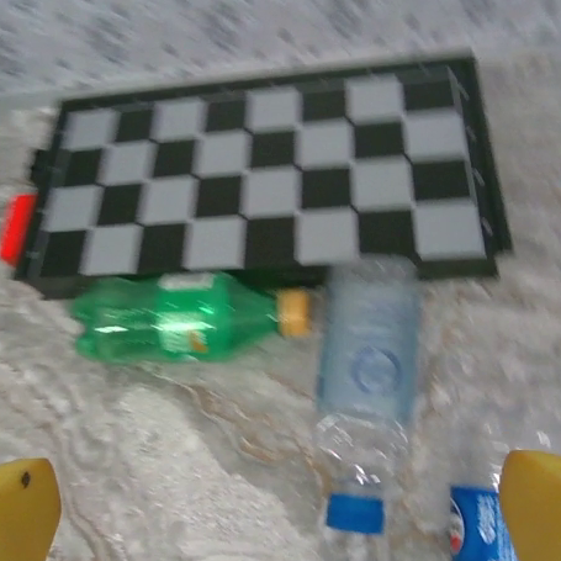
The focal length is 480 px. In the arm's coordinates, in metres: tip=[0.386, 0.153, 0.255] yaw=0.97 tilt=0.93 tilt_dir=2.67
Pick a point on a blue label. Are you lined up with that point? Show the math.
Blue label: pixel (482, 549)
Going straight down, the gripper lands at: (340, 519)
Gap right in the picture ≈ 0.069 m
Gap up in the picture ≈ -0.016 m
Picture right, in the arm's axes = (cos(yaw), sin(yaw)) = (cos(0.97), sin(0.97)) = (0.565, 0.825)
Picture up, in the arm's axes = (-sin(yaw), cos(yaw)) = (-0.825, 0.565)
Move = gap right × picture right + gap up × picture up = 0.069 × (0.565, 0.825) + (-0.016) × (-0.825, 0.565) = (0.052, 0.048) m
Goal = tip + move = (0.386, 0.153) + (0.052, 0.048) = (0.438, 0.201) m
Length of the move = √(0.052² + 0.048²) = 0.071 m
Lined up (within 0.02 m)? 0.071 ≥ 0.02, so no
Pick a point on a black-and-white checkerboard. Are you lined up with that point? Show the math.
Black-and-white checkerboard: pixel (315, 171)
Going straight down, the gripper lands at: (340, 519)
Gap right in the picture ≈ 0.001 m
Gap up in the picture ≈ 0.232 m
Picture right, in the arm's axes = (cos(yaw), sin(yaw)) = (cos(0.97), sin(0.97)) = (0.565, 0.825)
Picture up, in the arm's axes = (-sin(yaw), cos(yaw)) = (-0.825, 0.565)
Move = gap right × picture right + gap up × picture up = 0.001 × (0.565, 0.825) + 0.232 × (-0.825, 0.565) = (-0.191, 0.132) m
Goal = tip + move = (0.386, 0.153) + (-0.191, 0.132) = (0.195, 0.285) m
Length of the move = √((-0.191)² + 0.132²) = 0.232 m
Lined up (within 0.02 m)? 0.232 ≥ 0.02, so no
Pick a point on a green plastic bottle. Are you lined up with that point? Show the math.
Green plastic bottle: pixel (178, 317)
Going straight down, the gripper lands at: (340, 519)
Gap right in the picture ≈ -0.090 m
Gap up in the picture ≈ 0.118 m
Picture right, in the arm's axes = (cos(yaw), sin(yaw)) = (cos(0.97), sin(0.97)) = (0.565, 0.825)
Picture up, in the arm's axes = (-sin(yaw), cos(yaw)) = (-0.825, 0.565)
Move = gap right × picture right + gap up × picture up = -0.090 × (0.565, 0.825) + 0.118 × (-0.825, 0.565) = (-0.148, -0.008) m
Goal = tip + move = (0.386, 0.153) + (-0.148, -0.008) = (0.238, 0.145) m
Length of the move = √((-0.148)² + (-0.008)²) = 0.148 m
Lined up (within 0.02 m)? 0.148 ≥ 0.02, so no
